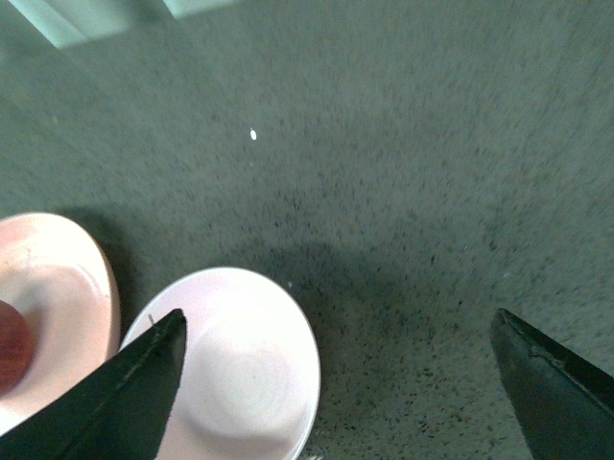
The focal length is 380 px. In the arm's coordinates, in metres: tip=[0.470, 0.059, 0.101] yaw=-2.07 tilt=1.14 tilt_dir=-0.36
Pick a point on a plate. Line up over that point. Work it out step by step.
Plate: at (246, 402)
Spot straight below the gripper: (393, 406)
Gap right in the image ≈ -0.085 m
Gap up in the image ≈ 0.005 m
Image right, in the arm's axes = (cos(yaw), sin(yaw)) = (cos(-2.07), sin(-2.07)) = (-0.479, -0.878)
Image up, in the arm's axes = (-sin(yaw), cos(yaw)) = (0.878, -0.479)
Move = gap right × image right + gap up × image up = -0.085 × (-0.479, -0.878) + 0.005 × (0.878, -0.479) = (0.045, 0.072) m
New position = tip + move = (0.470, 0.059) + (0.045, 0.072) = (0.515, 0.131) m
Distance to move = √(0.045² + 0.072²) = 0.085 m
Lined up already (within 0.02 m)? 0.085 ≥ 0.02, so no
